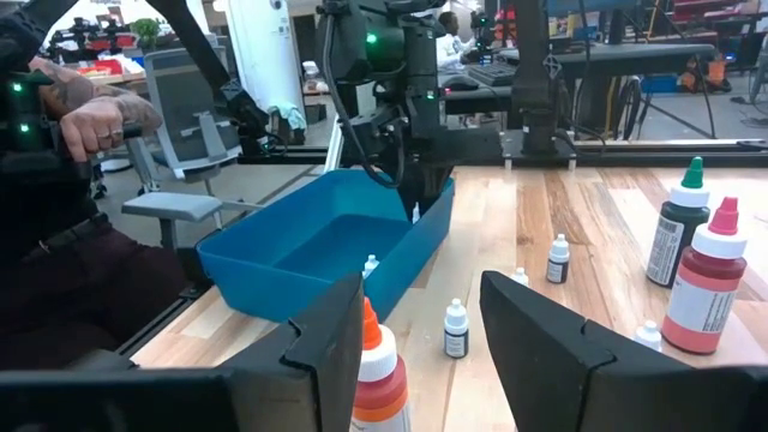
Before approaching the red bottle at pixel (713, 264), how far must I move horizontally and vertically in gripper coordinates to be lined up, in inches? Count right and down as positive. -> 8.4, 2.6
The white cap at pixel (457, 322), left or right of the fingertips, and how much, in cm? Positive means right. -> 4.6
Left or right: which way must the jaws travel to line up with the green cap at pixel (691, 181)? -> right
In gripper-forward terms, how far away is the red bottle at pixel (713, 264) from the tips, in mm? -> 139
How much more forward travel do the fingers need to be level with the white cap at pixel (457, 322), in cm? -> 15.6
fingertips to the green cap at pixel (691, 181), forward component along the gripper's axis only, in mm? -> 225
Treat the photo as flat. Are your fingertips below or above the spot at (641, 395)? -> above
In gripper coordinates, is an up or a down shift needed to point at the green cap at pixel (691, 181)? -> down
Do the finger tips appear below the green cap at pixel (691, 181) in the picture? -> yes
